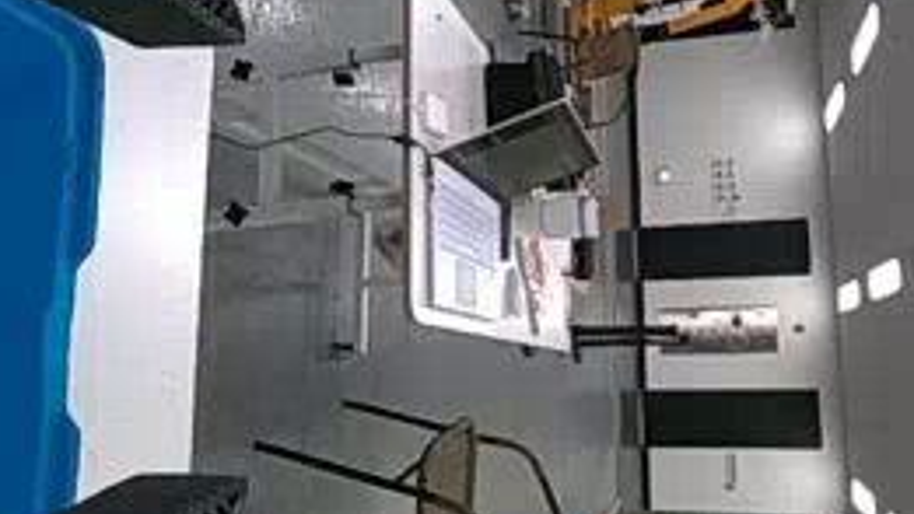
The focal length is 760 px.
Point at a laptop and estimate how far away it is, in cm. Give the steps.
Pixel: (530, 152)
Edge pixels: (431, 294), (552, 102)
Apparent span = √((552 − 431)² + (294 − 102)²) = 227 px
Real span ≈ 35.8 cm
Distance = focal length × real span ÷ apparent span = 760 × 35.8 ÷ 227 = 119.9 cm
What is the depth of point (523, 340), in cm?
173.2
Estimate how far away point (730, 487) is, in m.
8.819
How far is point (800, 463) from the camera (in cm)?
862.8
